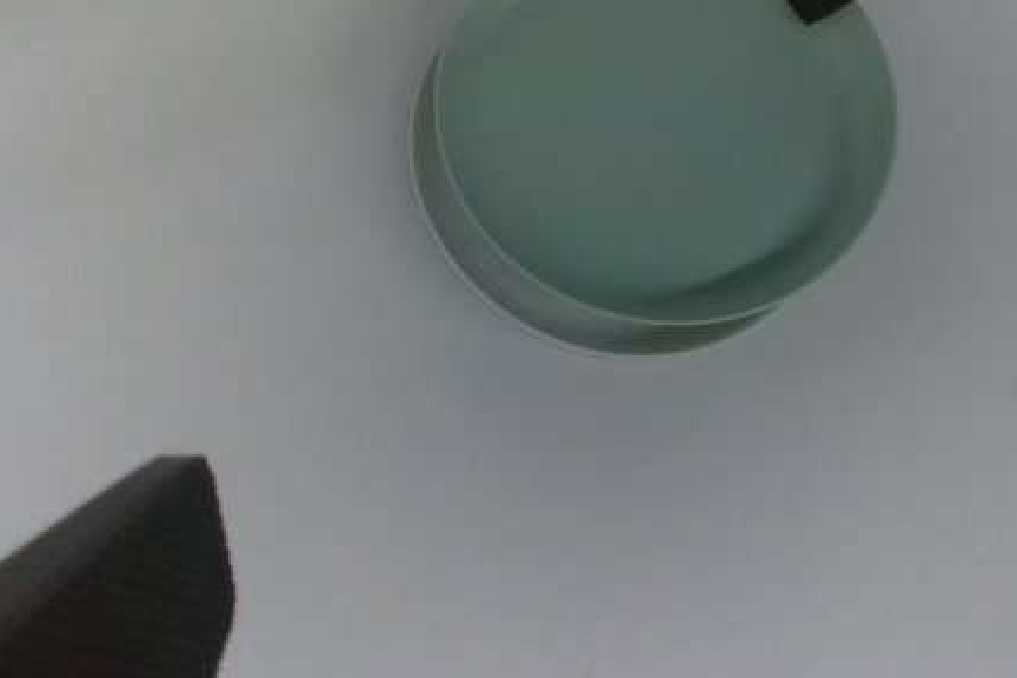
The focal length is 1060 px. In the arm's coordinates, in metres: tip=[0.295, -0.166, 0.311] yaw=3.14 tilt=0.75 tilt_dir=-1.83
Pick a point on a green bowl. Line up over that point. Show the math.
Green bowl: at (655, 114)
Where the gripper would land: (441, 602)
Error right in the picture ≈ 0.095 m
Error up in the picture ≈ 0.209 m
Picture right, in the arm's axes = (cos(yaw), sin(yaw)) = (cos(3.14), sin(3.14)) = (-1.000, 0.002)
Picture up, in the arm's axes = (-sin(yaw), cos(yaw)) = (-0.002, -1.000)
Move = error right · picture right + error up · picture up = 0.095 · (-1.000, 0.002) + 0.209 · (-0.002, -1.000) = (-0.095, -0.209) m
Goal = tip + move = (0.295, -0.166) + (-0.095, -0.209) = (0.200, -0.375) m
Length of the move = √((-0.095)² + (-0.209)²) = 0.230 m
Lined up to begin with (within 0.02 m)? 0.230 ≥ 0.02, so no
